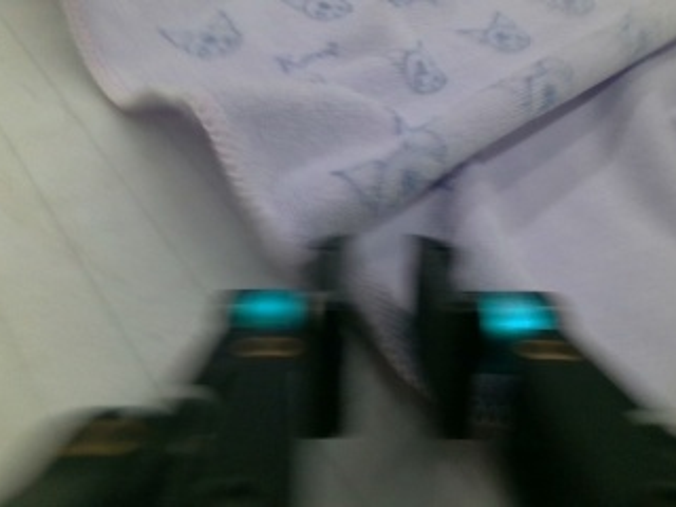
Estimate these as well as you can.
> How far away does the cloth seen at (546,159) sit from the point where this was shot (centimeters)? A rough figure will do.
About 15 cm from the camera.
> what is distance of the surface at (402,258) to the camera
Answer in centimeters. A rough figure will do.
10 cm from the camera.
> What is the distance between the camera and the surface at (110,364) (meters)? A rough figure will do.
Depth: 0.10 m.
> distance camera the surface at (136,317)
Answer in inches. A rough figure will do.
4 in.
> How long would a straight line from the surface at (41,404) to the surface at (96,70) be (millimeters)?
They're about 103 mm apart.
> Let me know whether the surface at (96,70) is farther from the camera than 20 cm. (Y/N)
N.
